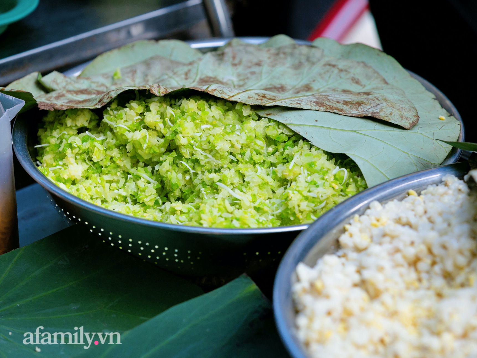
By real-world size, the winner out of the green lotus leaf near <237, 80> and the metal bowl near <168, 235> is the green lotus leaf.
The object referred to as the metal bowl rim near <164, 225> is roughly 36 cm long.
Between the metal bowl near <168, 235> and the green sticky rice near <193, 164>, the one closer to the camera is the metal bowl.
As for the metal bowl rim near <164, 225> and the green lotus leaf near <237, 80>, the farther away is the green lotus leaf.
